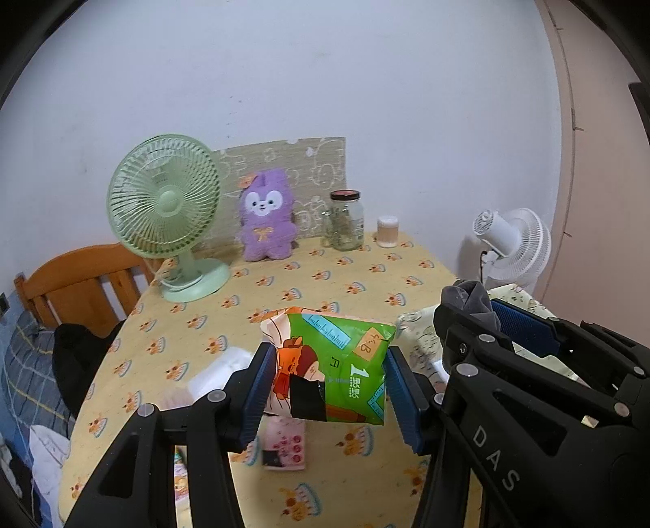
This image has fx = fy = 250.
[request] The white pack at [219, 376] or the purple plush toy at [266, 217], which one's closer?
A. the purple plush toy B. the white pack
[reply] B
[request] Depth check: is the pouch at [471, 301] in front of the small white jar at [388, 231] from the camera's point of view?
A. Yes B. No
[reply] A
[request] Estimate how far from the lens the green fan at [166, 215] is.
A. 197 millimeters B. 328 millimeters
[reply] B
[request] depth of the spot at [317, 294] relative to the pink packet at [284, 444], how much more
A. 922 millimeters B. 244 millimeters C. 474 millimeters D. 1792 millimeters
[reply] B
[request] Does the spot at [259, 371] fall at a range of less than 40 millimeters from the camera?
A. Yes B. No
[reply] B
[request] How far does the spot at [344, 206] lie from the point of view of this shot?
A. 1086 millimeters B. 558 millimeters
[reply] B
[request] Quick one: depth of the spot at [359, 473]?
A. 281 millimeters B. 186 millimeters
[reply] B
